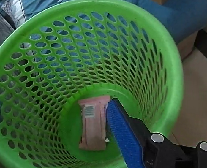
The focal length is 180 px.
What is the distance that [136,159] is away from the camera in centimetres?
8.0

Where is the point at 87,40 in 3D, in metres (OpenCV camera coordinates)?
(-0.029, -0.081, 0.342)

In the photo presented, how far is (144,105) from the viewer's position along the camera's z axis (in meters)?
0.363

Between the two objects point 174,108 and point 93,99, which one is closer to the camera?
point 174,108

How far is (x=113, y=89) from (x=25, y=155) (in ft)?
0.947

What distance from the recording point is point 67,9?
281 mm

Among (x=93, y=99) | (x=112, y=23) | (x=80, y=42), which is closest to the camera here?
(x=112, y=23)

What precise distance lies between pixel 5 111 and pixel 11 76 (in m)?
0.063

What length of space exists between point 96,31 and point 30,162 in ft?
0.785

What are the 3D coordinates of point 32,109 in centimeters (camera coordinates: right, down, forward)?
(-13.0, 5.2, 32.4)

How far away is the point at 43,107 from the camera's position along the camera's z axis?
36.4cm

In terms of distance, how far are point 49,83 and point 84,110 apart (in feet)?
0.360

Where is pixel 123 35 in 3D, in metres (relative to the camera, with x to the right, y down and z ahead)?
(0.035, -0.078, 0.297)

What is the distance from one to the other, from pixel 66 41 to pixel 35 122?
0.165 m

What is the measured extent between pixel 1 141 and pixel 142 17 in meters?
0.241

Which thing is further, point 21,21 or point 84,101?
point 21,21

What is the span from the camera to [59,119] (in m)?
0.417

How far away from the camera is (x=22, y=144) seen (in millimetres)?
230

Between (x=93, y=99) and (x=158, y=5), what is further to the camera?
(x=158, y=5)

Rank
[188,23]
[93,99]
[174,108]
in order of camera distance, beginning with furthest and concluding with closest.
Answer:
1. [188,23]
2. [93,99]
3. [174,108]

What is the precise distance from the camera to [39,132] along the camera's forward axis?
1.050ft

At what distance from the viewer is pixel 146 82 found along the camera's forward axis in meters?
0.323

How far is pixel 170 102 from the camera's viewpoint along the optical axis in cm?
17.7
